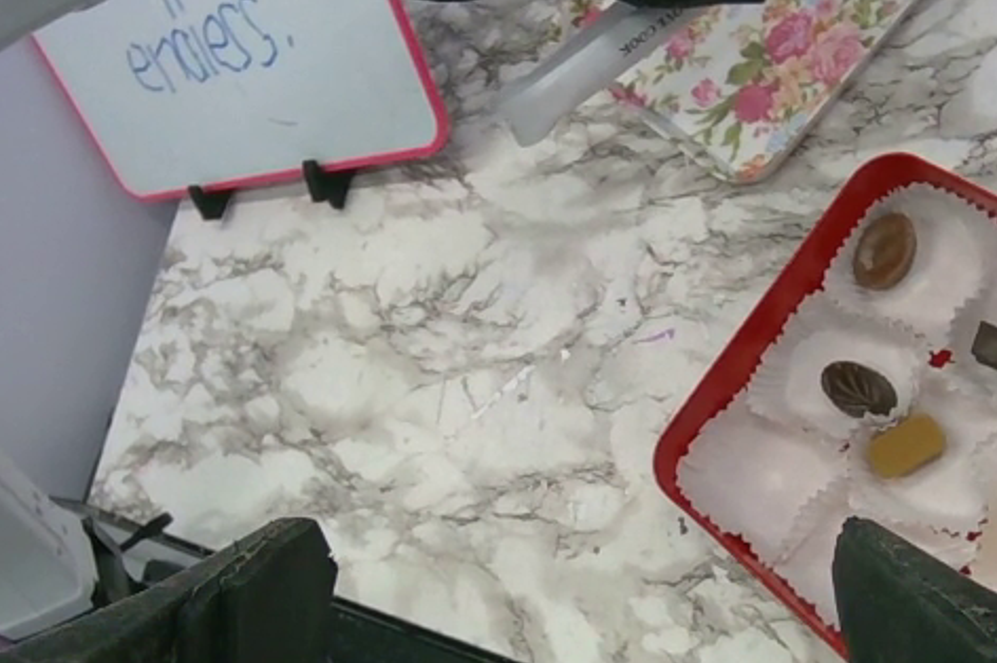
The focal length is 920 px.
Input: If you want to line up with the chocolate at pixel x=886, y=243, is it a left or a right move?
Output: Right, that's it.
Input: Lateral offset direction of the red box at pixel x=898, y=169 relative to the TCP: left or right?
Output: The red box at pixel x=898, y=169? right.
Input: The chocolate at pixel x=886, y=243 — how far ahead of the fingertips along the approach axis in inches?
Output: The chocolate at pixel x=886, y=243 is 10.1 inches ahead.
